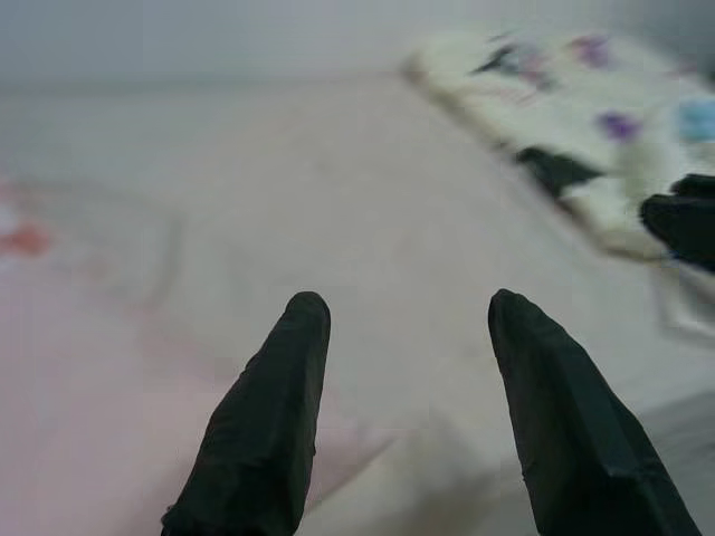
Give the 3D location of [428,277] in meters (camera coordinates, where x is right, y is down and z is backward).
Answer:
(0.086, 0.013, -0.589)

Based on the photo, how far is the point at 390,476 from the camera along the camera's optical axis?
0.409m

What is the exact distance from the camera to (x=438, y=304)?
0.558 metres

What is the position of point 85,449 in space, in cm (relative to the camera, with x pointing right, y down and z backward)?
(-15.7, 10.3, -25.6)

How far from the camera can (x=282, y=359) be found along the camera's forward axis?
7.5 centimetres

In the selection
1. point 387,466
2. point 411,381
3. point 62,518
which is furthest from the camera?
point 411,381

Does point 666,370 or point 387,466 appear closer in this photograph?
point 387,466

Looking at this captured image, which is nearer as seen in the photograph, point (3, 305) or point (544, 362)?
point (544, 362)

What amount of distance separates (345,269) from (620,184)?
0.457 metres

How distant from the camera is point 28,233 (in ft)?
1.351

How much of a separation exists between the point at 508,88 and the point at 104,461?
36.27 inches

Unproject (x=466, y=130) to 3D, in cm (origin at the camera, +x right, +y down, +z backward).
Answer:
(20.1, -26.5, -87.6)

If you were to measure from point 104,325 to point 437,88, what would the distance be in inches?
32.61

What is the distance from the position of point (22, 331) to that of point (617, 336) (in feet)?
1.957

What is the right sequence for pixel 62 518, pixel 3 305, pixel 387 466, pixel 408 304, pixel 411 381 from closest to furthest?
pixel 62 518
pixel 3 305
pixel 387 466
pixel 411 381
pixel 408 304

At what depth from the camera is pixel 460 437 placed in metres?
0.442

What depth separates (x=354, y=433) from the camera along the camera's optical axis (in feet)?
1.182

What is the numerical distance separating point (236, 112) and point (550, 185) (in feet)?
1.885

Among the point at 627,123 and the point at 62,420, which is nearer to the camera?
the point at 62,420

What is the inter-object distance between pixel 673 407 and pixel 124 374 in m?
0.543

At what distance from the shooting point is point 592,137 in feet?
2.630

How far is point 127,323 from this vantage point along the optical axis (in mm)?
339

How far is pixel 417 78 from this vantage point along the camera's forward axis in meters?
1.020
